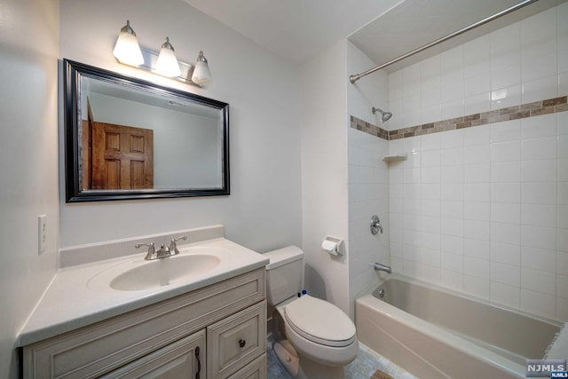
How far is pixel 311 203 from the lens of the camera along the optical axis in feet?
6.11

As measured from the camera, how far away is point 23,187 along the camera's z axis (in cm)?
59

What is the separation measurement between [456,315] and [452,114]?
5.40 feet

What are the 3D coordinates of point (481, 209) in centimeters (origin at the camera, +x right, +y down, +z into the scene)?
(154, 16, 159)

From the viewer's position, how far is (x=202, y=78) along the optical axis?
123 cm

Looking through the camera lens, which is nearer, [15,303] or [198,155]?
[15,303]

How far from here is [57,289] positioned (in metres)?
0.74

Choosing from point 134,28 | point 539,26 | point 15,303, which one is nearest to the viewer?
point 15,303

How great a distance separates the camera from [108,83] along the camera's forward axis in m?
1.03

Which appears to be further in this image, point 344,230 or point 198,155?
point 344,230

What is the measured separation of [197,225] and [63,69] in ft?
3.18

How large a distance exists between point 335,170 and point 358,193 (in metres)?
0.27

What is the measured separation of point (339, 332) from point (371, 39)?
2049 mm

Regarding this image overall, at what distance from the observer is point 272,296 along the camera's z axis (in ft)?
4.49

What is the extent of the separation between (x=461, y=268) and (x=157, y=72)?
102 inches

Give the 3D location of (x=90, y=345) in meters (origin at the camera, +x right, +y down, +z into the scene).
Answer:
(-0.59, 0.48, 0.62)

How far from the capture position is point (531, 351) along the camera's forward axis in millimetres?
1361

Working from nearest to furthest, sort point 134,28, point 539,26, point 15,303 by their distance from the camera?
point 15,303
point 134,28
point 539,26

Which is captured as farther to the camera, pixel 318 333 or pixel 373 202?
pixel 373 202

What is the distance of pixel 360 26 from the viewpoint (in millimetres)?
1456

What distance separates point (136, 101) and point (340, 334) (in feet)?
5.52

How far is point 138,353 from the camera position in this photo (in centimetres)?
69

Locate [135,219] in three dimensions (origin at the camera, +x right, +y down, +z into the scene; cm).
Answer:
(-80, 16, 110)
